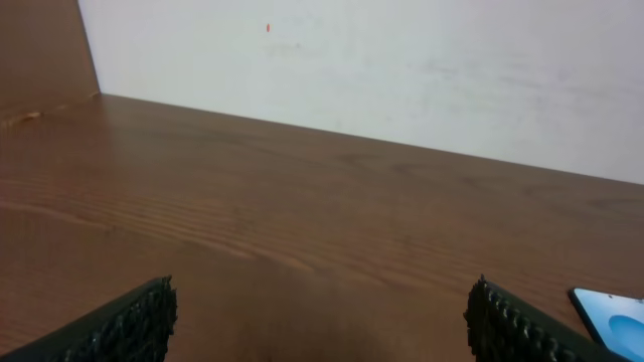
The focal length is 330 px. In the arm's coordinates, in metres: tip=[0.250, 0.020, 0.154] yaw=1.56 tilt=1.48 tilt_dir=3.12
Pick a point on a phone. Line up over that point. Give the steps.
Phone: pixel (611, 313)
Going straight down, the gripper lands: below the image
Gap right in the image ~ 0.294 m
Gap up in the image ~ 0.133 m
Image right, in the arm's axes = (cos(yaw), sin(yaw)) = (cos(1.56), sin(1.56)) = (0.011, 1.000)
Image up, in the arm's axes = (-sin(yaw), cos(yaw)) = (-1.000, 0.011)
Move = gap right * image right + gap up * image up = 0.294 * (0.011, 1.000) + 0.133 * (-1.000, 0.011) = (-0.130, 0.295) m
New position = tip + move = (0.250, 0.020) + (-0.130, 0.295) = (0.120, 0.315) m
Length of the move = sqrt((-0.130)**2 + 0.295**2) = 0.322 m
Lined up before moving (within 0.02 m)? 0.322 >= 0.02, so no
